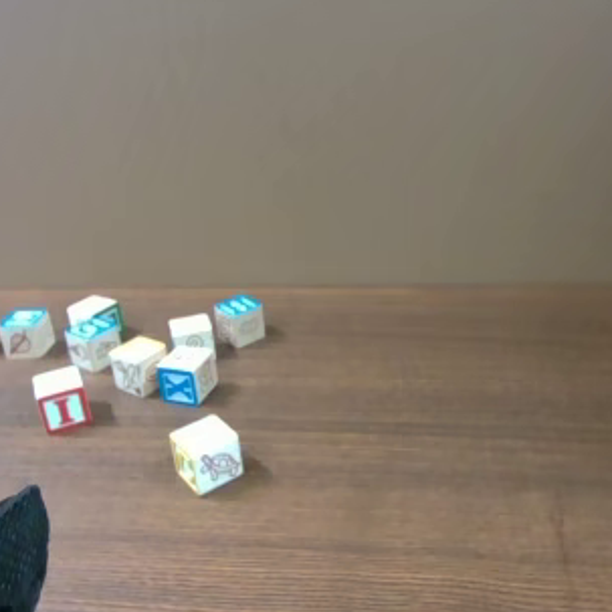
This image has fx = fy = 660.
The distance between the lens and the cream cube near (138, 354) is 47.2 centimeters.
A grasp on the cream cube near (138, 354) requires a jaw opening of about 3.6 centimeters.
